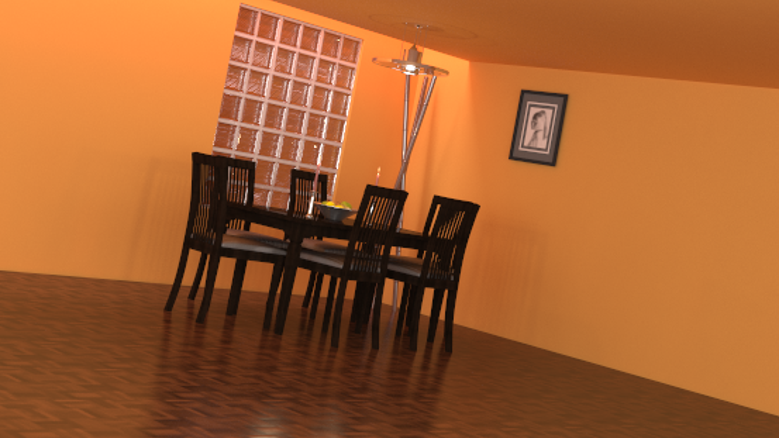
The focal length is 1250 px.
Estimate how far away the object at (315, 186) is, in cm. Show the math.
Edge pixels: (318, 162), (311, 216)
Physical size ≈ 28.5 cm
Size in pixels = √((318 - 311)² + (216 - 162)²) = 54 px
Distance = focal length · physical size / size in pixels = 1250 · 28.5 / 54 = 659.7 cm
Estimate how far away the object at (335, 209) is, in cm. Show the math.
Edge pixels: (309, 207), (356, 210)
Physical size ≈ 25.3 cm
Size in pixels = √((356 - 309)² + (210 - 207)²) = 47 px
Distance = focal length · physical size / size in pixels = 1250 · 25.3 / 47 = 672.9 cm
